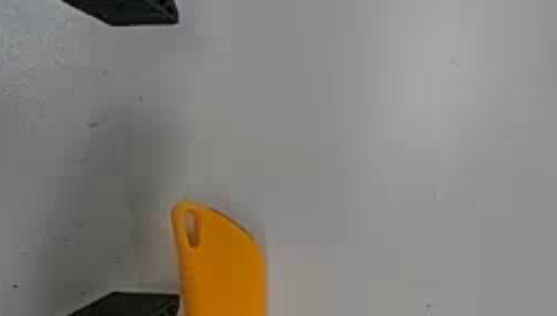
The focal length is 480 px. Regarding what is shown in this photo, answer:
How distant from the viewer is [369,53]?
27.1cm

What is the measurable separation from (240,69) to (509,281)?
195mm

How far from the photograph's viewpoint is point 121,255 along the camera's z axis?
0.197 m

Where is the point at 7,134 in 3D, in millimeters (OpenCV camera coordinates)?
(-100, -9, 194)

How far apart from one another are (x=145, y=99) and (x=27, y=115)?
0.144 ft

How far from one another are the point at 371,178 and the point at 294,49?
79 millimetres

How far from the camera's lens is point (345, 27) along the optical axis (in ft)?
0.883

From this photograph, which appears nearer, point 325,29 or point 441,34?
point 325,29

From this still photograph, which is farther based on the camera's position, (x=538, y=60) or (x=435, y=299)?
(x=538, y=60)

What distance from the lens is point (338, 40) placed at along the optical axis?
26.5 centimetres

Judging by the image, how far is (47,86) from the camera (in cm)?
20.4

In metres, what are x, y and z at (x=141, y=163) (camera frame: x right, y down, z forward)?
(-0.056, 0.002, 0.209)

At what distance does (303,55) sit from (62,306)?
0.156 metres

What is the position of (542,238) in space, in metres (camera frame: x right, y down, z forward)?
(0.169, 0.052, 0.284)

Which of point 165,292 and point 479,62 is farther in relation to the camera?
point 479,62

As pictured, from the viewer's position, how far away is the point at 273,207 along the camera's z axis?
22.5cm

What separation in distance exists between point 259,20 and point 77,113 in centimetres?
9.8

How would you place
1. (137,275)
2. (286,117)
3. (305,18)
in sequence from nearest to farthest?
(137,275), (286,117), (305,18)

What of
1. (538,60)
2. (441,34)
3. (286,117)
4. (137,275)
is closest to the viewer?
(137,275)

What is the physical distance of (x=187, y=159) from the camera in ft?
0.711

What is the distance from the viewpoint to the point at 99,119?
208 mm

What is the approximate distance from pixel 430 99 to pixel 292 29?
3.68 inches

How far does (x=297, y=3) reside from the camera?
10.27 inches
